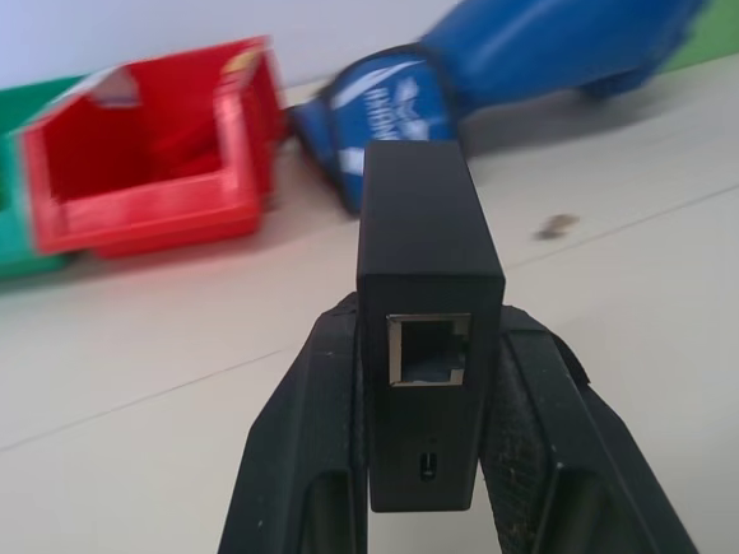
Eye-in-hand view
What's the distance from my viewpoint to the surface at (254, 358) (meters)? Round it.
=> approximately 0.23 meters
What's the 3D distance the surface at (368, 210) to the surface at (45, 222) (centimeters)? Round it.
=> approximately 27 centimeters
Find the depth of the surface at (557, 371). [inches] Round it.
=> approximately 3 inches
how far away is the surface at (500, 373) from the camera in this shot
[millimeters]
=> approximately 73 millimeters
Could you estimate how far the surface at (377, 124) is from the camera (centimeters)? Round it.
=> approximately 30 centimeters
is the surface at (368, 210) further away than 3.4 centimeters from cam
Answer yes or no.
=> yes
